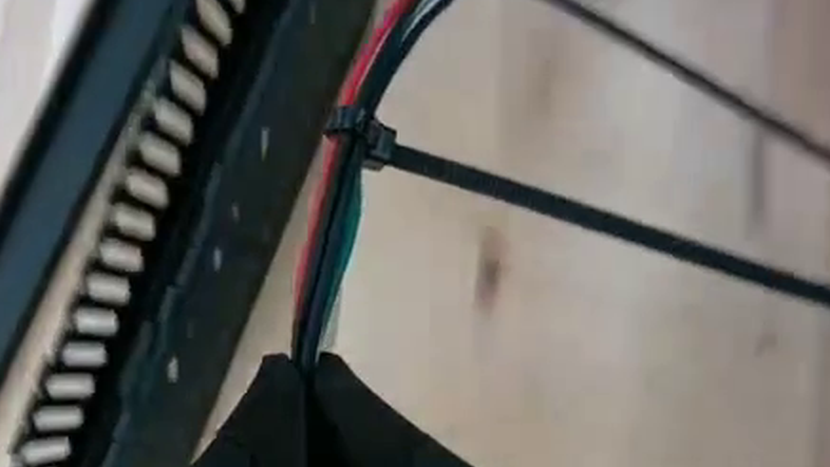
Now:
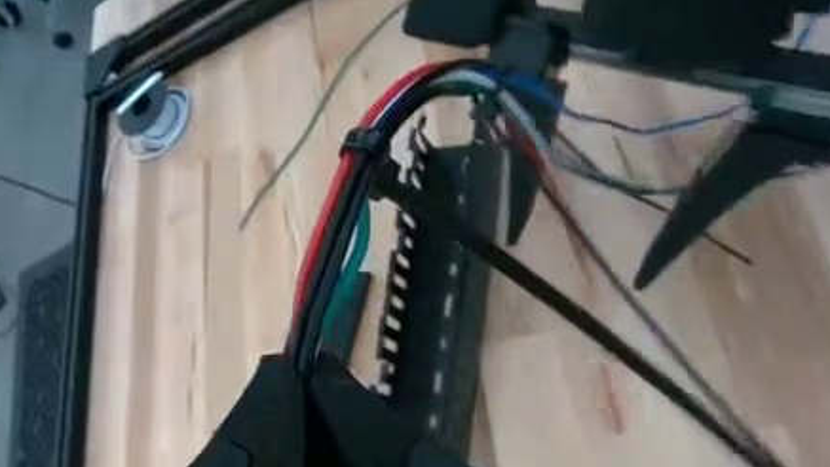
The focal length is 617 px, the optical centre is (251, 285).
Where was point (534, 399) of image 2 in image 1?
[439, 62]
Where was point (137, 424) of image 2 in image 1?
out of view
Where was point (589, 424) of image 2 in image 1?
[510, 105]
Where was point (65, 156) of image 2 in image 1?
out of view
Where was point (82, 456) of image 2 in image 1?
out of view
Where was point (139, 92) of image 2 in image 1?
out of view
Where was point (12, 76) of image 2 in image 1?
out of view
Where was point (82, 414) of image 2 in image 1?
out of view
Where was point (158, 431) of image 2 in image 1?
out of view
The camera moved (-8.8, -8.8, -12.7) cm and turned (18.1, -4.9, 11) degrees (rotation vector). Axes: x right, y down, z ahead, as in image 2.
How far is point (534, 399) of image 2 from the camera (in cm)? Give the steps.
In image 1: (439, 62)
Lens distortion: small
Without the rotation = (439, 62) rotated by (-18.1, 4.9, -11) degrees = (457, 227)
Parallax in y = 227 − 399 = -172 px
Pixels from centre = 227 − 285 = -58 px
Depth = (focal length × move down − pixels from centre × move ahead) ÷ parallax = (617 × (-8.8) − (-58) × (-12.7)) ÷ (-172) = (-5429.6 − 736.6) ÷ (-172) = -6166.2 ÷ (-172) = 35.9 cm
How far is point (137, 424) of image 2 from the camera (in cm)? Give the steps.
In image 1: out of view, so can't triangulate
Depth by eye ≈ 53.6 cm
